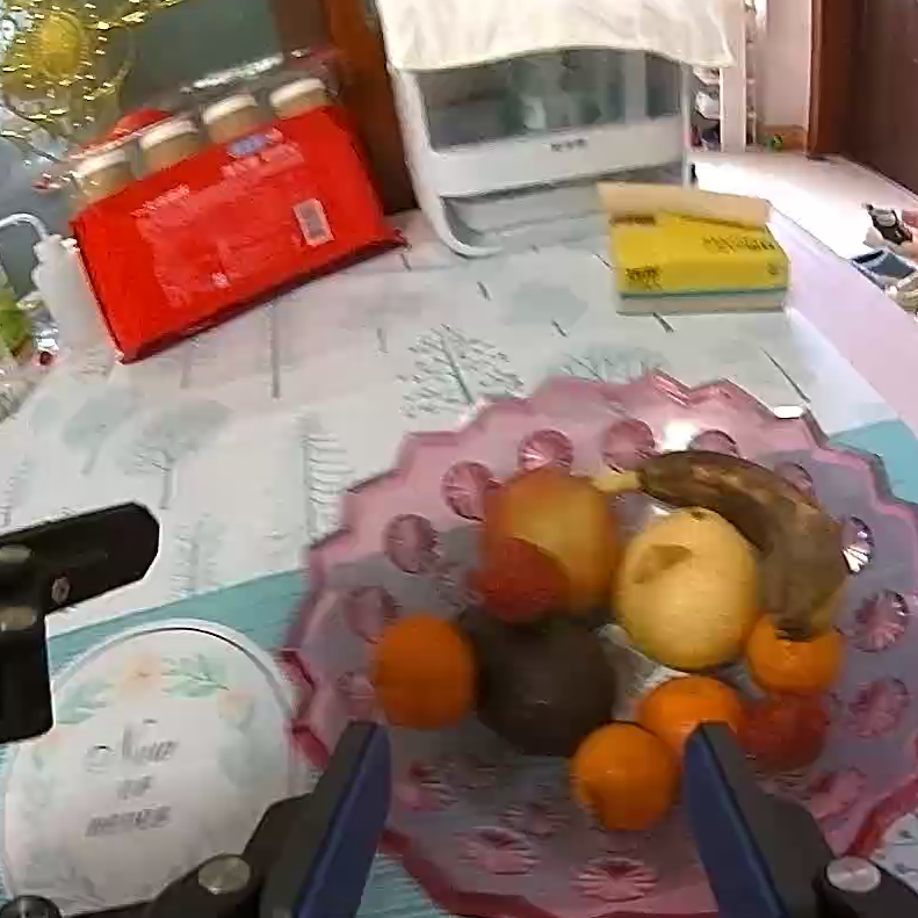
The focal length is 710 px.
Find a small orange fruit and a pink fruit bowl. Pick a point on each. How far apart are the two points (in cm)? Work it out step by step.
Small orange fruit: pixel (626, 776), depth ≈ 23.8 cm
Pink fruit bowl: pixel (490, 829), depth ≈ 24.3 cm
Difference across the image ≈ 5.3 cm
Depth difference = 24.3 - 23.8 = 0.5 cm
Straight-line distance = √(difference across the image² + depth difference²) = √(5.3² + 0.5²) = 5.3 cm
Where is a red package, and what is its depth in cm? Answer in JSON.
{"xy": [239, 221], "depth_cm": 55.0}
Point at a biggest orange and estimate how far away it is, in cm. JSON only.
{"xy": [678, 703], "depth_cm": 26.3}
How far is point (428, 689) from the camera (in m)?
0.253
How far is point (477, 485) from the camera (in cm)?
35.0
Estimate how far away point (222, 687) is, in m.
0.338
